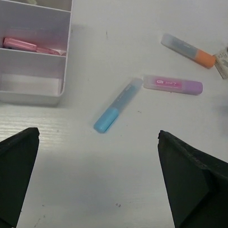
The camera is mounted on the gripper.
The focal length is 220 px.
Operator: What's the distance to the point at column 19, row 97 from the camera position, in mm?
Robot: Approx. 293 millimeters.
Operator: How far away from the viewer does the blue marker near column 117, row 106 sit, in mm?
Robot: Approx. 369 millimeters.
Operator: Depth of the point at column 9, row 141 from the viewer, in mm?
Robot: Approx. 113 millimeters.
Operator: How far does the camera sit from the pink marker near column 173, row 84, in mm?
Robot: Approx. 407 millimeters.
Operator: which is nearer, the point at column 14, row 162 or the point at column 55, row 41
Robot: The point at column 14, row 162.
